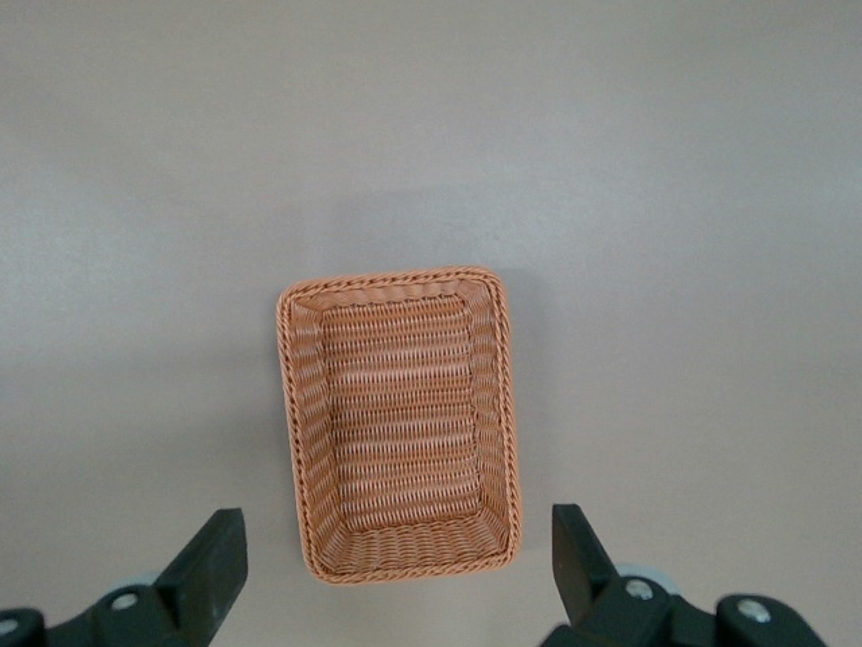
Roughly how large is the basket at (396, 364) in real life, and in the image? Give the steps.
Actual size ~ 34.1 cm
Edges: (388, 274), (416, 577)
Size in the image = sqrt((416 - 388)**2 + (577 - 274)**2) = 304 px
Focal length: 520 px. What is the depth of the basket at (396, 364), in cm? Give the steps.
Distance = focal length * actual size / size in the image = 520 * 34.1 / 304 = 58.3 cm
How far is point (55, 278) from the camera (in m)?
0.599
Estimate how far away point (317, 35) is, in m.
0.579
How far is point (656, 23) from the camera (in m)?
0.587
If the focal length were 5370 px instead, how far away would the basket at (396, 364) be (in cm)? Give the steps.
Distance = focal length * actual size / size in the image = 5370 * 34.1 / 304 = 602.4 cm
